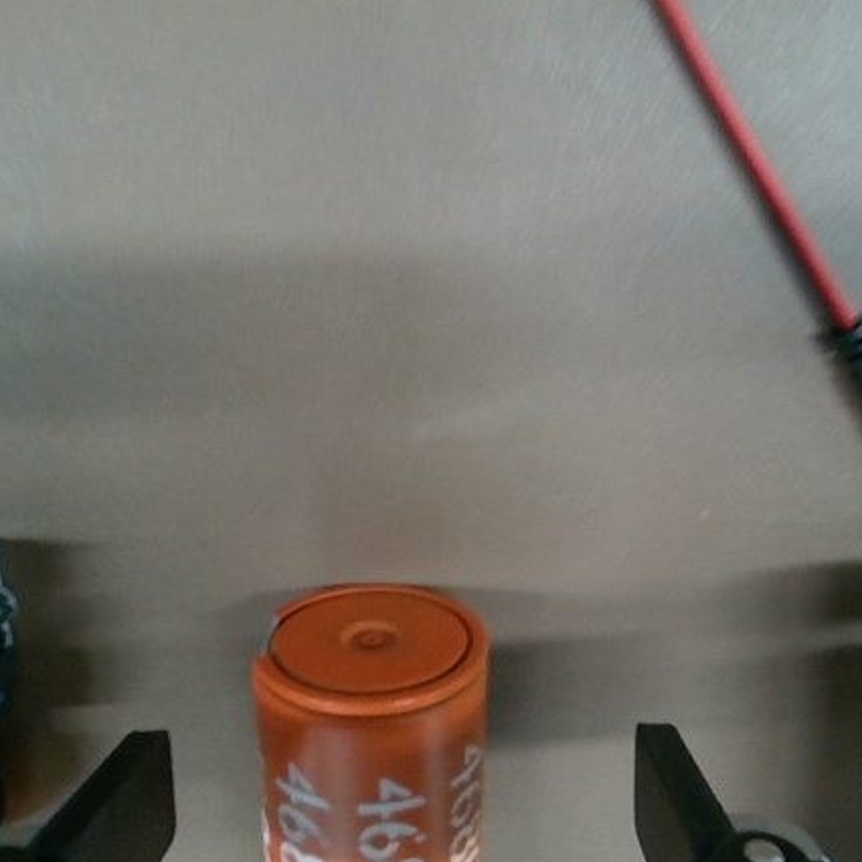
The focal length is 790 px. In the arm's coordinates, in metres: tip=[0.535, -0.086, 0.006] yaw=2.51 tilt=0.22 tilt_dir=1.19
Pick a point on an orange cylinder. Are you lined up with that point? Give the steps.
Orange cylinder: at (369, 755)
Spot straight below the gripper: (408, 744)
Offset right in the image ≈ -0.007 m
Offset up in the image ≈ 0.017 m
Image right, in the arm's axes = (cos(yaw), sin(yaw)) = (cos(2.51), sin(2.51)) = (-0.807, 0.590)
Image up, in the arm's axes = (-sin(yaw), cos(yaw)) = (-0.590, -0.807)
Move = offset right × image right + offset up × image up = -0.007 × (-0.807, 0.590) + 0.017 × (-0.590, -0.807) = (-0.004, -0.018) m
Target = tip + move = (0.535, -0.086) + (-0.004, -0.018) = (0.531, -0.104) m
Length of the move = √((-0.004)² + (-0.018)²) = 0.018 m
Lined up (within 0.02 m)? 0.018 < 0.02, so yes
